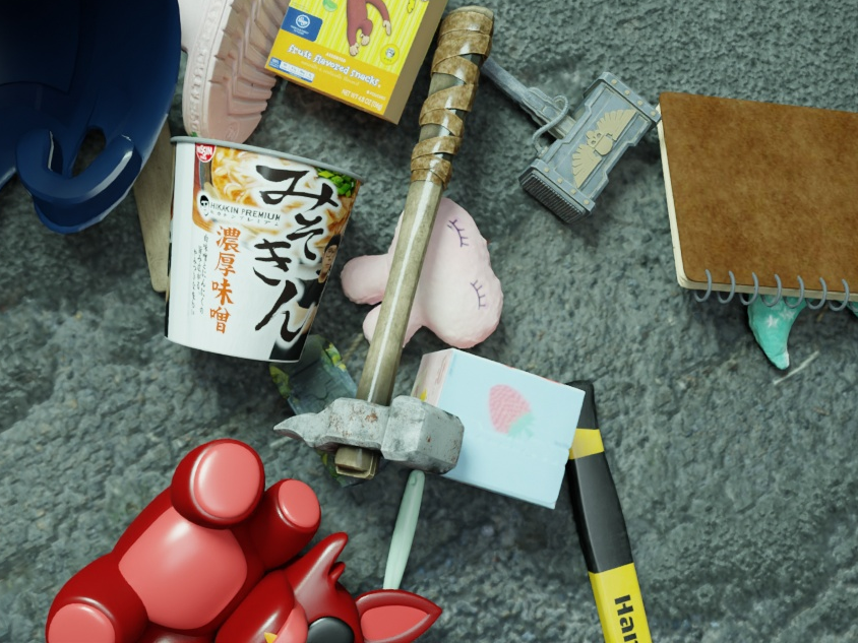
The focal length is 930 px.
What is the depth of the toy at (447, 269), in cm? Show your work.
Edge pixels: (363, 334), (488, 250)
True size across the line of sight: about 10.4 cm
Apparent size = sqrt((488 - 363)^2 + (334 - 250)^2) = 151 px
Distance = focal length * true size / apparent size = 930 * 10.4 / 151 = 64.1 cm
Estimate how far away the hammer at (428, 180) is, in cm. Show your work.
Edge pixels: (458, 7), (416, 470)
True size across the line of sight: about 29.6 cm
Apparent size = sqrt((458 - 416)^2 + (470 - 7)^2) = 465 px
Distance = focal length * true size / apparent size = 930 * 29.6 / 465 = 59.2 cm
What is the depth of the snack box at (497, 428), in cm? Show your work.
Edge pixels: (411, 392), (573, 440)
True size across the line of sight: about 11.1 cm
Apparent size = sqrt((573 - 411)^2 + (440 - 392)^2) = 169 px
Distance = focal length * true size / apparent size = 930 * 11.1 / 169 = 61.1 cm
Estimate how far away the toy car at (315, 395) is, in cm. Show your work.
Edge pixels: (286, 362), (359, 483)
True size across the line of sight: about 9.5 cm
Apparent size = sqrt((359 - 286)^2 + (483 - 362)^2) = 141 px
Distance = focal length * true size / apparent size = 930 * 9.5 / 141 = 62.7 cm
